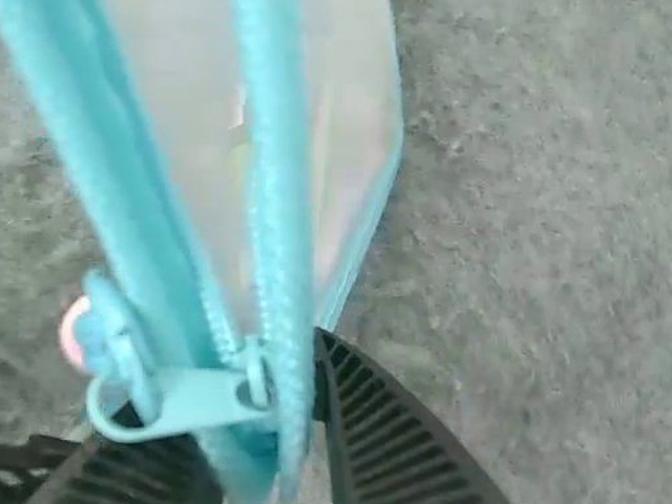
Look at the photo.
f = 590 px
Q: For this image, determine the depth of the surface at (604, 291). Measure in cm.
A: 28.7 centimeters
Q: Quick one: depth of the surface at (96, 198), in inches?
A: 2.8 inches
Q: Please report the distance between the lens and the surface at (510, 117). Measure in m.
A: 0.283 meters
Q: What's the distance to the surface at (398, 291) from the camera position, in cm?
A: 26.2 centimeters
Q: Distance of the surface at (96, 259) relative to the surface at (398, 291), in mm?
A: 127 millimeters
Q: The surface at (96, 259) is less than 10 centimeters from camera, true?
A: no
